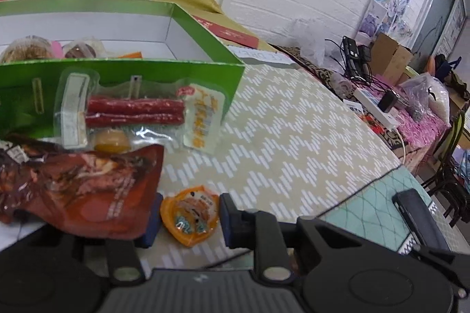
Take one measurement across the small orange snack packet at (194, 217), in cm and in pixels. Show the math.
Physical size ≈ 3.3 cm
Edges: (181, 190), (205, 240)
Size in the image = √((205 − 181)² + (240 − 190)²) = 55 px
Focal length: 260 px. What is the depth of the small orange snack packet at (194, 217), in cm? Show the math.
Depth = focal length × physical size / size in the image = 260 × 3.3 / 55 = 15.6 cm
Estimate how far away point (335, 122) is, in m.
0.349
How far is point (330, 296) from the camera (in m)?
0.048
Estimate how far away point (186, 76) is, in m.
0.195
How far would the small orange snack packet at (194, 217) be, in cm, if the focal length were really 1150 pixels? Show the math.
Depth = focal length × physical size / size in the image = 1150 × 3.3 / 55 = 69.0 cm
